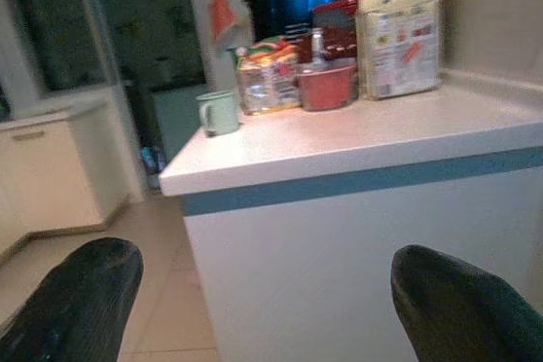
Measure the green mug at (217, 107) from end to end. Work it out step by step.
Real size ≈ 7.5 cm
Edges: (215, 93), (222, 133)
Size in the image = √((222 − 215)² + (133 − 93)²) = 41 px
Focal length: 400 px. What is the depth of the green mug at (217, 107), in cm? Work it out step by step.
Depth = focal length × real size ÷ size in the image = 400 × 7.5 ÷ 41 = 73.2 cm
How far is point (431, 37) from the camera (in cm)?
75.1
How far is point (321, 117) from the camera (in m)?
0.760
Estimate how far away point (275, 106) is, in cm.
90.6
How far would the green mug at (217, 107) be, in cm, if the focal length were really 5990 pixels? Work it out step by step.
Depth = focal length × real size ÷ size in the image = 5990 × 7.5 ÷ 41 = 1095.7 cm
